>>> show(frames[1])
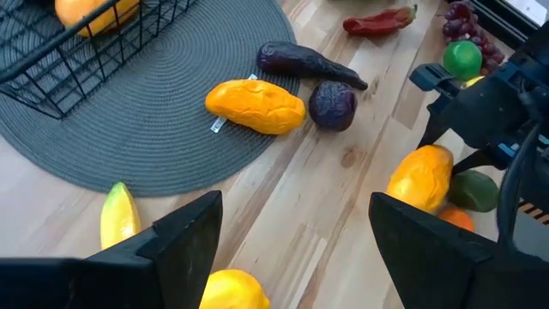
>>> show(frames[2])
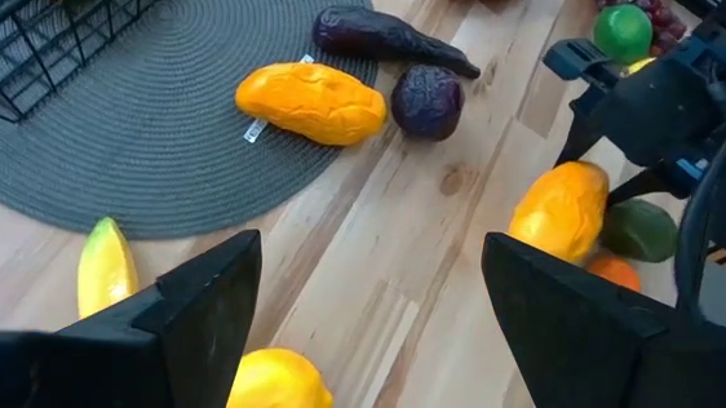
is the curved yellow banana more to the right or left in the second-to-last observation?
Left
